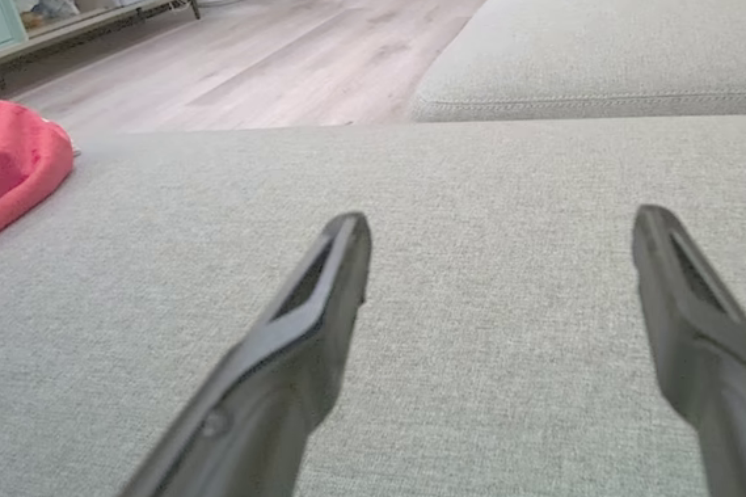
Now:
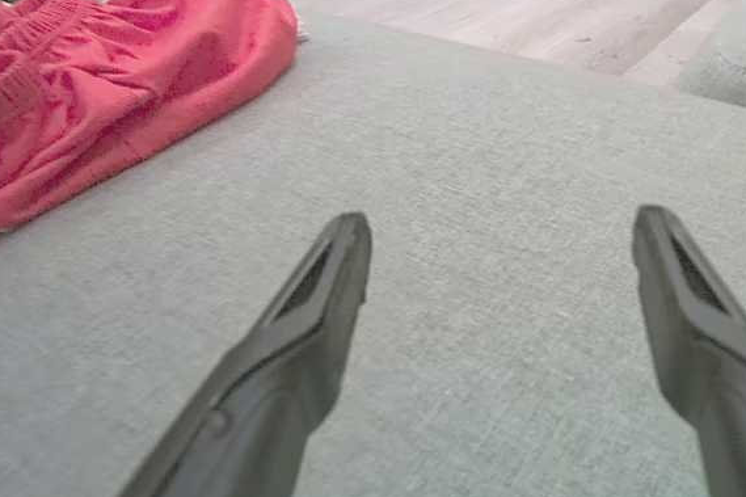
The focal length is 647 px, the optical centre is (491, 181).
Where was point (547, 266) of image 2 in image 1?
[283, 224]
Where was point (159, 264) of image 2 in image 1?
[9, 299]
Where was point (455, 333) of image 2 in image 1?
[229, 268]
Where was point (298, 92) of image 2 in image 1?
[84, 184]
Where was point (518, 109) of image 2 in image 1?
[260, 155]
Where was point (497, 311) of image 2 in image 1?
[254, 252]
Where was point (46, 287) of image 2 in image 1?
out of view
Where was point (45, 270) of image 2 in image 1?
out of view
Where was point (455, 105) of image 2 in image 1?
[212, 163]
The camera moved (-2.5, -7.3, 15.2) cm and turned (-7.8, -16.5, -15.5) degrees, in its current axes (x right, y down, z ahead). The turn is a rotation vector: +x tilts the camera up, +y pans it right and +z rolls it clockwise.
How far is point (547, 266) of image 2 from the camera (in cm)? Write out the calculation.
Match in image 1: (283, 224)
Lens distortion: small
Without the rotation = (283, 224) rotated by (7.8, 16.5, 15.5) degrees = (482, 106)
Shift in y = 106 − 266 = -160 px
Pixels from centre = 106 − 181 = -75 px
Depth = (focal length × move down − pixels from centre × move ahead) / shift = (647 × (-7.3) − (-75) × 15.2) / (-160) = (-4723.1 − (-1140)) / (-160) = -3583.1 / (-160) = 22.4 cm
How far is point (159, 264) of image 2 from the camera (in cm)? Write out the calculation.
Match in image 1: (9, 299)
Lens distortion: too large to triangulate
Estimated depth ≈ 23.7 cm
